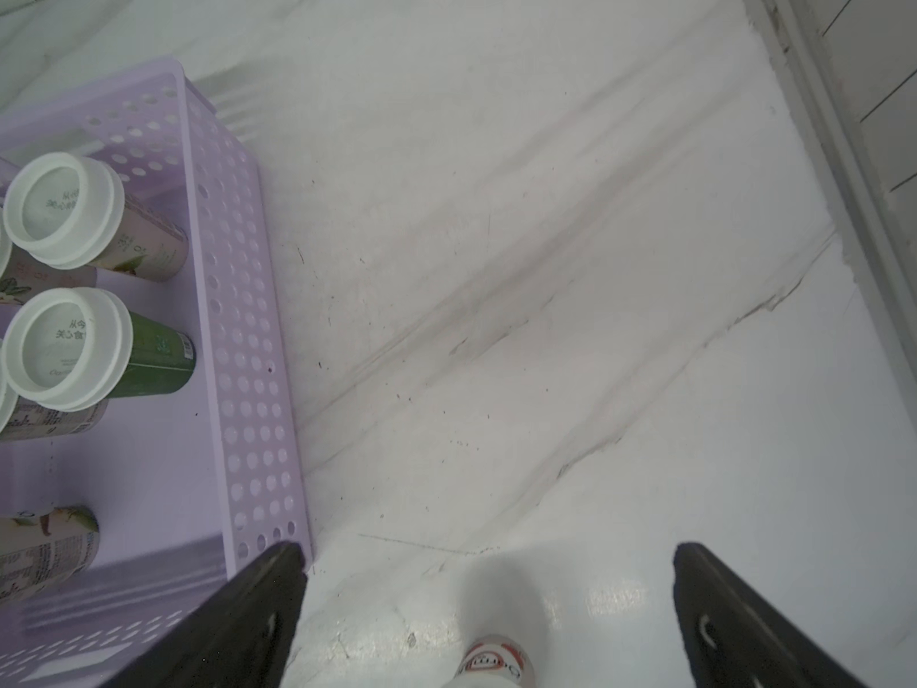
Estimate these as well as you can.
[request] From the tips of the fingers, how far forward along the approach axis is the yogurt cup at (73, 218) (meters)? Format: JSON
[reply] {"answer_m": 0.178}
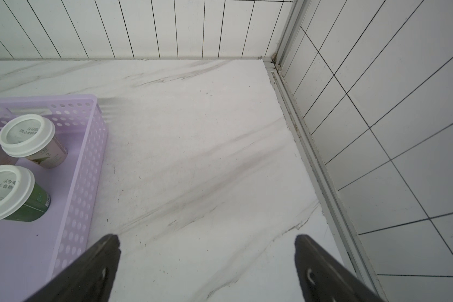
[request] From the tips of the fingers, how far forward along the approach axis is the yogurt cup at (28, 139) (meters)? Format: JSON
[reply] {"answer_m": 0.180}
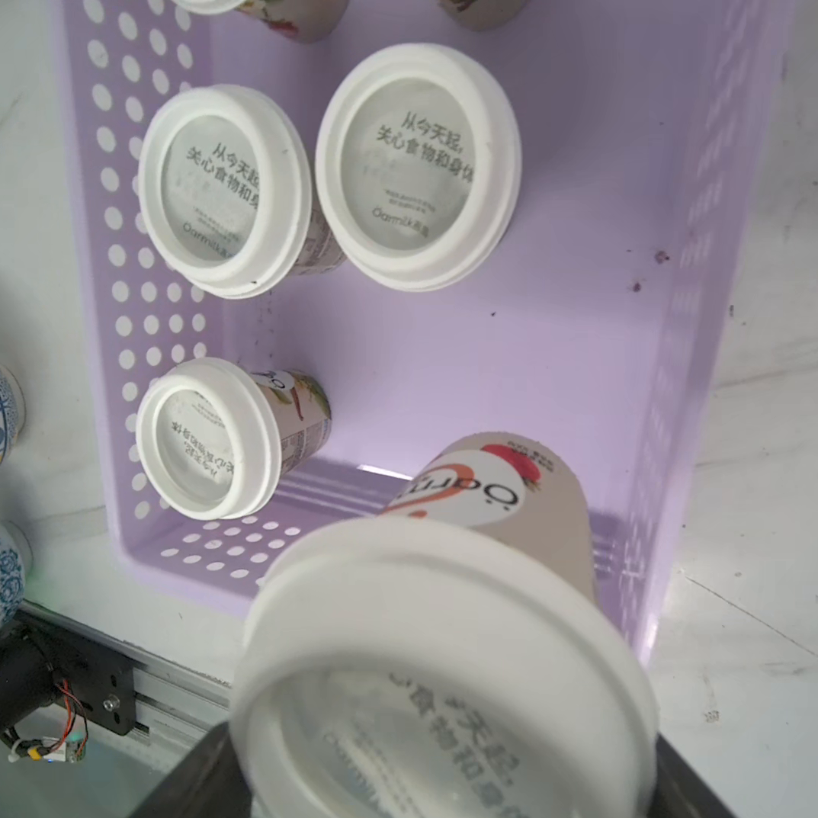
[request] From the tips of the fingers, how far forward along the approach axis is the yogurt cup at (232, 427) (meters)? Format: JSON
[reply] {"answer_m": 0.133}
